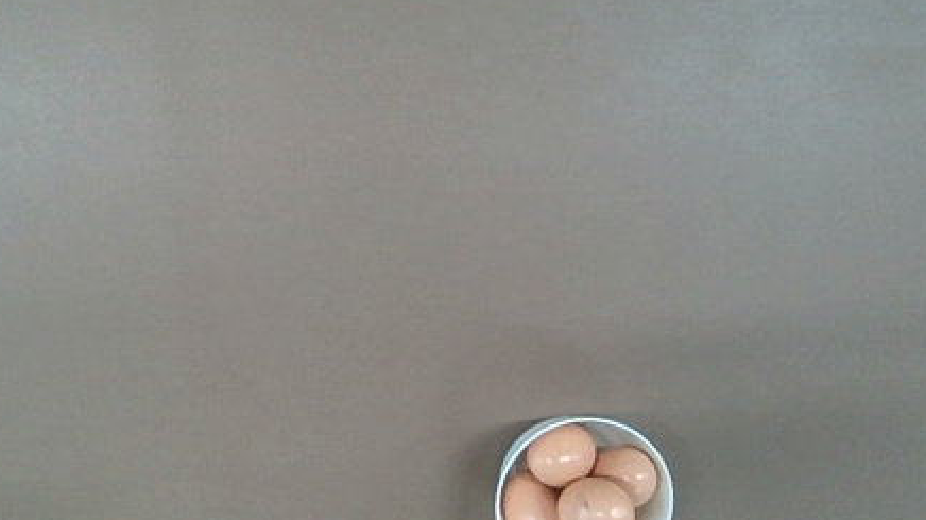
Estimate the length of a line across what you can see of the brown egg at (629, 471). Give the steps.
Actual size ≈ 4.2 cm
Opposite edges: (601, 450), (655, 491)
Apparent size = √((655 − 601)² + (491 − 450)²) = 68 px
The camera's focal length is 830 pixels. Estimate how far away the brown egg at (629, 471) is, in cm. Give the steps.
Distance from the camera = focal length × actual size / apparent size = 830 × 4.2 / 68 = 51.3 cm
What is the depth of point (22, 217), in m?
0.56
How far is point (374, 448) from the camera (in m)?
0.58
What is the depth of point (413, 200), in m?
0.56
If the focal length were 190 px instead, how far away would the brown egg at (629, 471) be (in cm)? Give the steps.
Distance from the camera = focal length × actual size / apparent size = 190 × 4.2 / 68 = 11.7 cm
